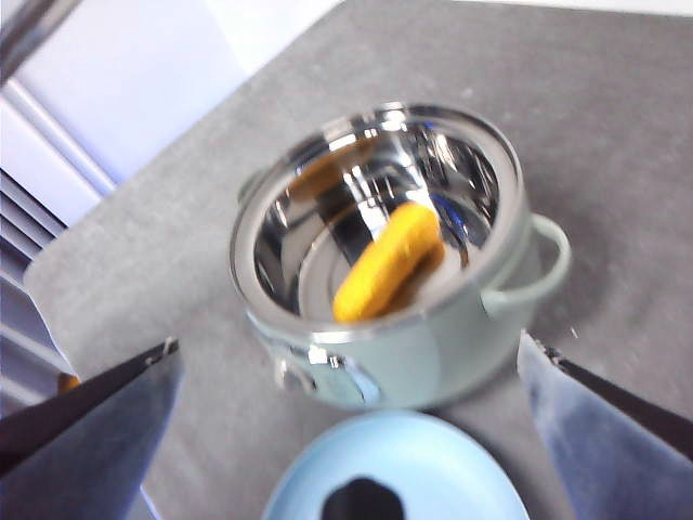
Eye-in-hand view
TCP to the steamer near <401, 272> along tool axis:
26.1 centimetres.
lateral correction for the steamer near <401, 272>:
Right.
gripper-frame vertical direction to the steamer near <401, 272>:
Down.
